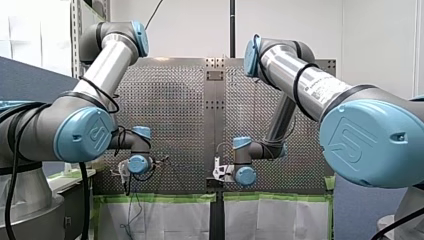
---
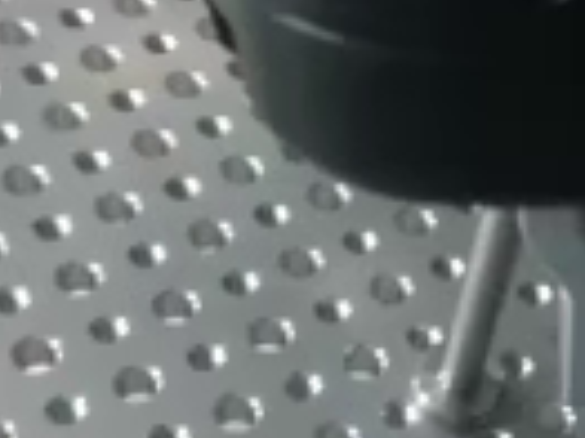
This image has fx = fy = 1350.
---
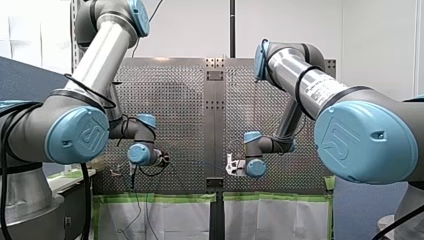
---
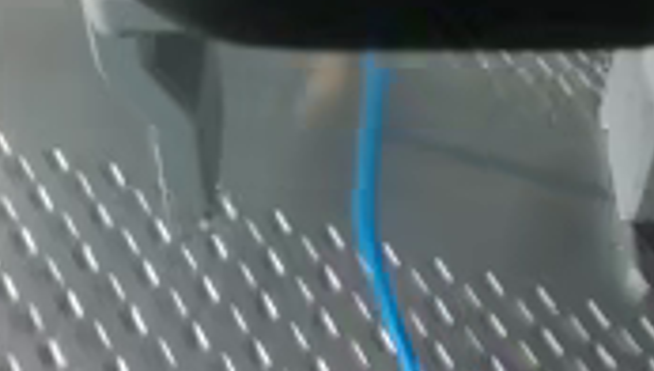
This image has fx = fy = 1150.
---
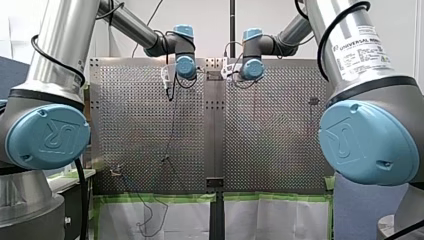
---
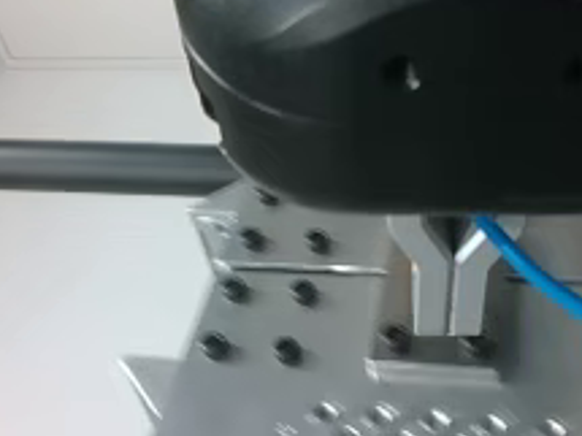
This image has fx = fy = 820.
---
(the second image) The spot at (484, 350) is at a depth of 10.2 in.
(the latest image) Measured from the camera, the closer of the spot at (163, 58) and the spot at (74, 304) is the spot at (74, 304).
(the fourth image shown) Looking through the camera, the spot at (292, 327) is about 14.7 in away.
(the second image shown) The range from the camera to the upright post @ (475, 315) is 9.8 in.
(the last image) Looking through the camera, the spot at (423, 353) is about 11.8 in away.
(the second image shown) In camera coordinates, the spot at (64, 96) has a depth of 12.5 in.
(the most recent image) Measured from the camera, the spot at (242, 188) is 16.6 in away.
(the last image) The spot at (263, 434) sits 11.5 in from the camera.
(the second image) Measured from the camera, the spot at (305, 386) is 10.8 in away.
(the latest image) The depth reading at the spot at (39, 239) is 58.4 in.
